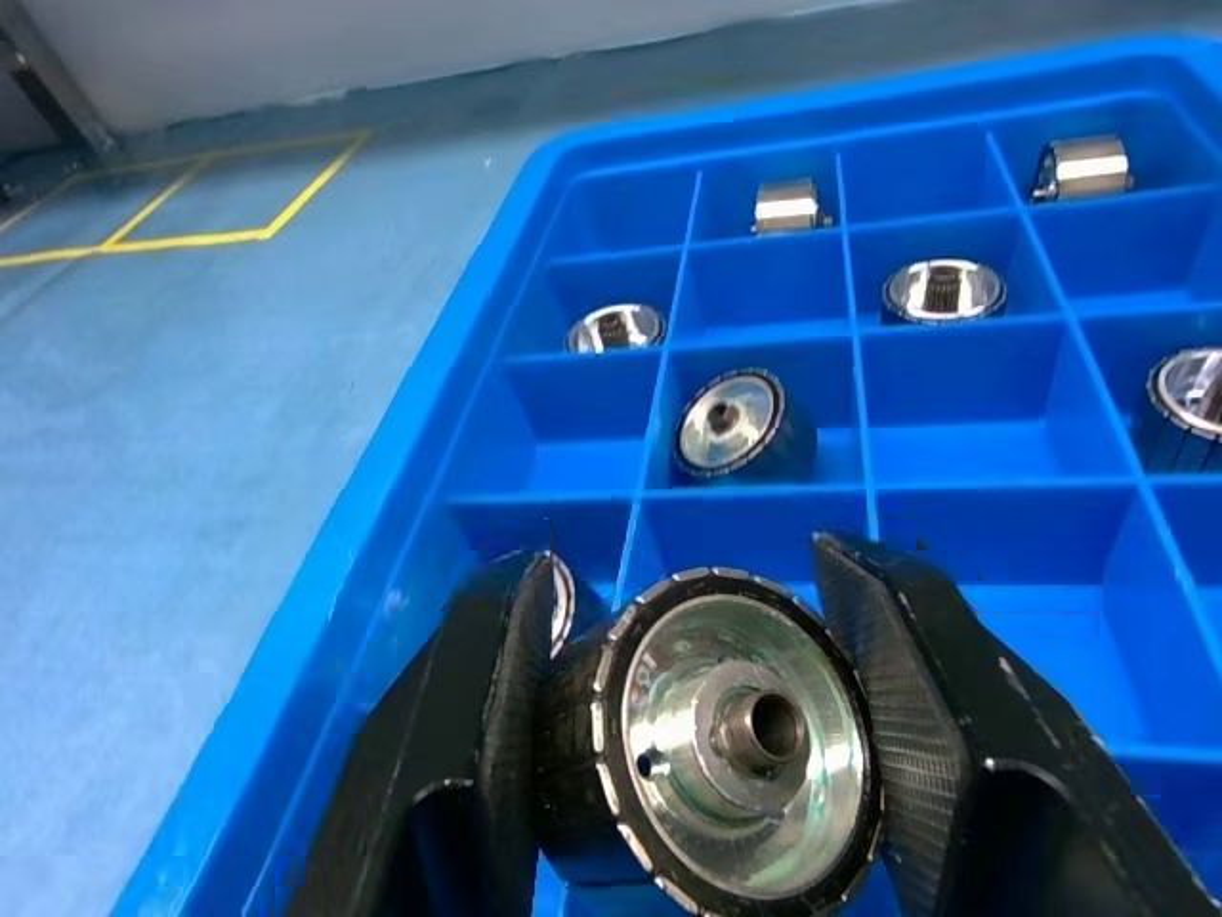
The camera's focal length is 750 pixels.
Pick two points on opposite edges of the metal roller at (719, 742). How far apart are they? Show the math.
True size ≈ 3.9 cm
Opposite edges: (535, 742), (871, 742)
Size in the image = 871 - 535 = 336 px
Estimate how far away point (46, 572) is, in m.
0.276
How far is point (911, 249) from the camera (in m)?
0.238
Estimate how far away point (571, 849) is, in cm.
8.2
